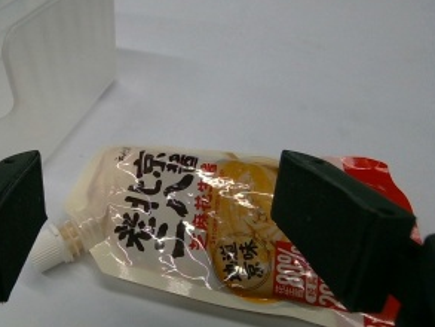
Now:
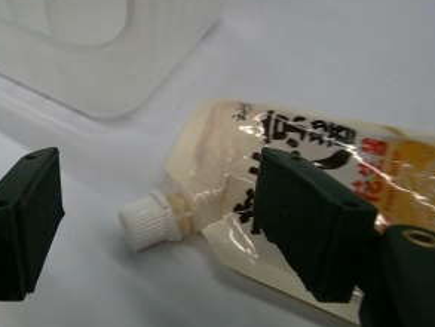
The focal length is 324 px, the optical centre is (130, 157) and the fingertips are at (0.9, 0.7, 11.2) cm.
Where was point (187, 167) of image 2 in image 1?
[80, 203]
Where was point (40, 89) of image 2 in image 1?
out of view
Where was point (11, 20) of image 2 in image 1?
out of view
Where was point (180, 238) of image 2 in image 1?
[73, 259]
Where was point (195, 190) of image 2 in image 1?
[82, 220]
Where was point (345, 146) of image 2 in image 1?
[191, 171]
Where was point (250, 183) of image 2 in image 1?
[126, 208]
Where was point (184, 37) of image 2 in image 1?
[79, 102]
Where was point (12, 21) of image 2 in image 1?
out of view
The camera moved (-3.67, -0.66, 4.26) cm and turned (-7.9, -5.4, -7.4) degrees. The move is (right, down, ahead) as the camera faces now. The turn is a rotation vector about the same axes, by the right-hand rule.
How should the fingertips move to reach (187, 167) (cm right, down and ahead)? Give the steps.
Match in image 1: (80, 203)
Lens distortion: small
With the camera's turn undone = (80, 203) rotated by (7.9, 5.4, 7.4) degrees = (109, 153)
Parallax in x = 109 - 187 = -78 px
Pixels from centre = 109 - 130 = -21 px
Depth = (focal length * move right - pixels from centre * move ahead) / parallax = (324 * (-3.67) - (-21) * 4.26) / (-78) = (-1189.08 - (-89.46)) / (-78) = -1099.62 / (-78) = 14.1 cm
Right of the camera = (x - centre x) * depth / focal length = (187 - 130) * 14.1 / 324 = 2.5 cm
Down from the camera = (y - centre y) * depth / focal length = (167 - 157) * 14.1 / 324 = 0.4 cm
From the fingertips = (right, down, depth) - fingertips = (2.5, 0.4, 14.1) - (0.9, 0.7, 11.2) = (1.6, -0.3, 2.9) cm
Between the fingers? no
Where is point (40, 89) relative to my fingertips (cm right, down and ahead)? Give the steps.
Match in image 1: out of view, so can't triangulate
Estimated depth ~ 17.9 cm
Right of the camera = (x - centre x) * depth / focal length = (40 - 130) * 17.9 / 324 = -5.0 cm
Down from the camera = (y - centre y) * depth / focal length = (89 - 157) * 17.9 / 324 = -3.8 cm
From the fingertips = (right, down, depth) - fingertips = (-5.0, -3.8, 17.9) - (0.9, 0.7, 11.2) = (-5.9, -4.5, 6.7) cm
Between the fingers? no
